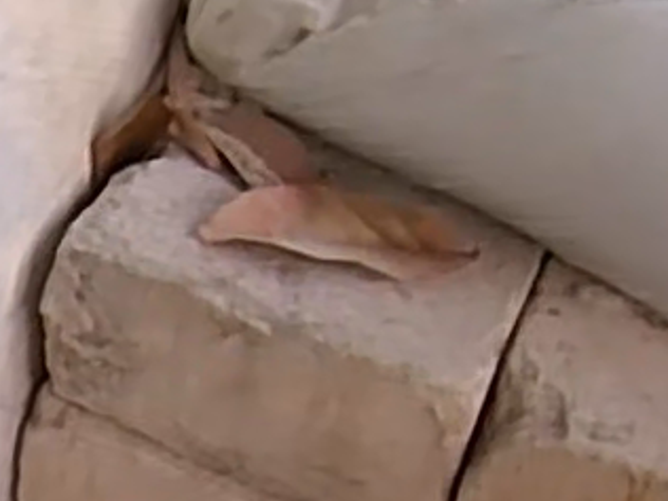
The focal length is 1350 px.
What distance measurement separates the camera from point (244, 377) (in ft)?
1.940

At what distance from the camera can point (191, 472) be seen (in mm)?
639

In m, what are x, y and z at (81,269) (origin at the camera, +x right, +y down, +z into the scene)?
(-0.112, 0.009, 0.593)

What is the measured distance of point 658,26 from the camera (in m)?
0.574

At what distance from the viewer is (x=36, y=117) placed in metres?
0.575

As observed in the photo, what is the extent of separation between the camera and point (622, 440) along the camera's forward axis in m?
0.551

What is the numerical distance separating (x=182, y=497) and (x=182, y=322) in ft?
0.343

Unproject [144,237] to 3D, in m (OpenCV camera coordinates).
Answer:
(-0.085, -0.006, 0.600)

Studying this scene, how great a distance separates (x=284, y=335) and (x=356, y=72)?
0.420ft

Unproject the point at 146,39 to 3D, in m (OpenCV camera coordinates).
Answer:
(-0.093, -0.105, 0.664)

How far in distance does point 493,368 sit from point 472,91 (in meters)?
0.120

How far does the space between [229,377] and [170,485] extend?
8.5 centimetres

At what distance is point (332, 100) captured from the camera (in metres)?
0.634

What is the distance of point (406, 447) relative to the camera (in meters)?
0.585

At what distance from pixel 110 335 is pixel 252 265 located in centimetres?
7.3

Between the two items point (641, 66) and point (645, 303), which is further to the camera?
point (645, 303)

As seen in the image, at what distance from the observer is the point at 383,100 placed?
0.619 metres

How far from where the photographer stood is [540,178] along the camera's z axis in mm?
603

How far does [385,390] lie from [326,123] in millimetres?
144

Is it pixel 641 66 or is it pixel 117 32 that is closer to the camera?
pixel 641 66
